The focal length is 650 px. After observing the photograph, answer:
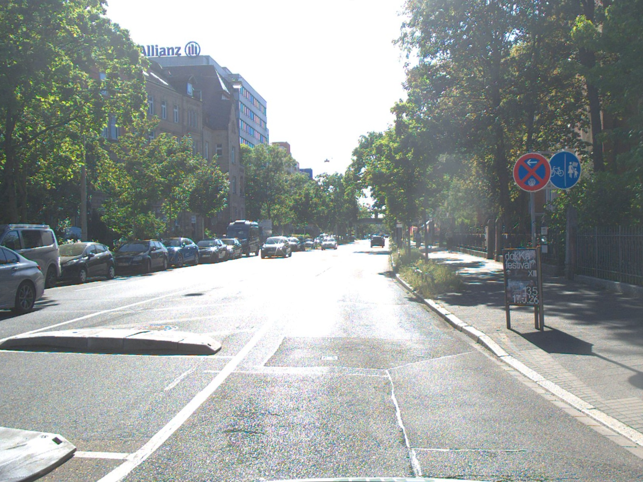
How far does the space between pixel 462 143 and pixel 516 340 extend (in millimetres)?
19074

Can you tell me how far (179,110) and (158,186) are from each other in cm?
3733

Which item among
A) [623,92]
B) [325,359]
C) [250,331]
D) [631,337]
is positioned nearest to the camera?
[325,359]

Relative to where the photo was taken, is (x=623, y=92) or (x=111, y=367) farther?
(x=623, y=92)

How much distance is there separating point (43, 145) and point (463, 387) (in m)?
27.9

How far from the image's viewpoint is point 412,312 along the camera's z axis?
1357 cm

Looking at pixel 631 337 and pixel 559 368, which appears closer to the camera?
pixel 559 368

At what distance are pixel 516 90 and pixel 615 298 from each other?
11159 millimetres

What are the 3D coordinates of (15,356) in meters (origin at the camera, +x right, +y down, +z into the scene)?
(-3.90, 1.40, 8.46)

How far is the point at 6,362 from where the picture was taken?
8209 mm

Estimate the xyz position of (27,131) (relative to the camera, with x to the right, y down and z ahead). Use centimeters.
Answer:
(-1248, -443, 2808)

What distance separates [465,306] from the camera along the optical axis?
1355cm

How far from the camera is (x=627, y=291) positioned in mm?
13874

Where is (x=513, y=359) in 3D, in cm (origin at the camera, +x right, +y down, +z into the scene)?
(251, 149, 842)

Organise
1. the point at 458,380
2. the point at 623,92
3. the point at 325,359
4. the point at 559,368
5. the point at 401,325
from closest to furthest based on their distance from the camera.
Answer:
the point at 458,380 → the point at 559,368 → the point at 325,359 → the point at 401,325 → the point at 623,92

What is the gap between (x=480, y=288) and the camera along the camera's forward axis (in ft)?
55.1

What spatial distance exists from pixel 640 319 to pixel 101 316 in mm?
9495

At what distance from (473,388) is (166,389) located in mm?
3172

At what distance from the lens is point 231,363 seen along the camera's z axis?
7938 mm

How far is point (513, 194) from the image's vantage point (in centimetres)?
3024

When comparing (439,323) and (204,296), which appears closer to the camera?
(439,323)

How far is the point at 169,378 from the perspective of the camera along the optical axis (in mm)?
7116

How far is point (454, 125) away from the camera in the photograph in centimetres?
2640
